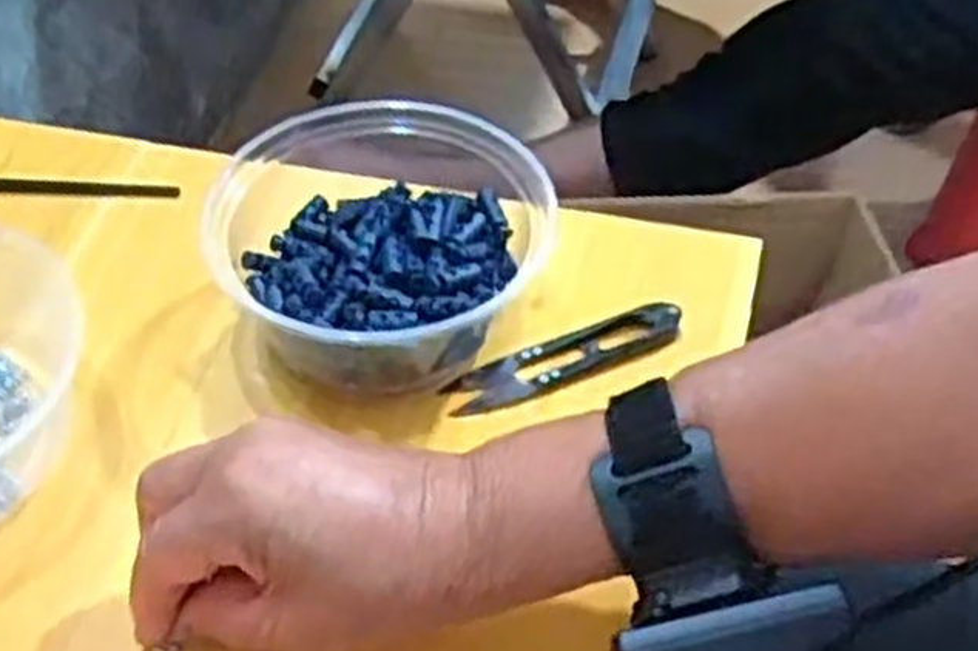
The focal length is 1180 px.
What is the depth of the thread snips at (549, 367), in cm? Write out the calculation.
Edges: (451, 409), (681, 323)
Physical size ≈ 10.0 cm
Size in pixels = √((681 − 451)² + (409 − 323)²) = 246 px
Depth = focal length × physical size / size in pixels = 1180 × 10.0 / 246 = 48.0 cm
